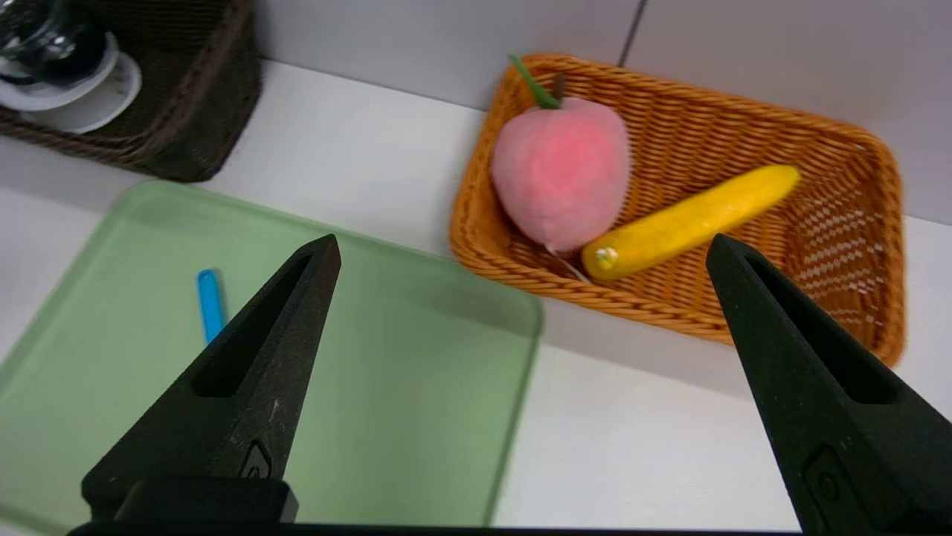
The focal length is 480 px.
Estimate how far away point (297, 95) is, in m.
0.475
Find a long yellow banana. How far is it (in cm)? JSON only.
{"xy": [688, 219], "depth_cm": 36.9}
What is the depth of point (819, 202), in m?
0.384
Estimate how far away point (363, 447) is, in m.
0.347
